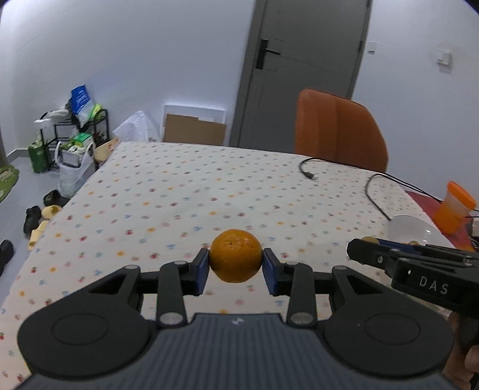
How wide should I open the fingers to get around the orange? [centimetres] 3.3cm
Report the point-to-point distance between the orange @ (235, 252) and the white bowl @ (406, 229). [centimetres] 31.3cm
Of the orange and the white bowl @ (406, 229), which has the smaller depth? The orange
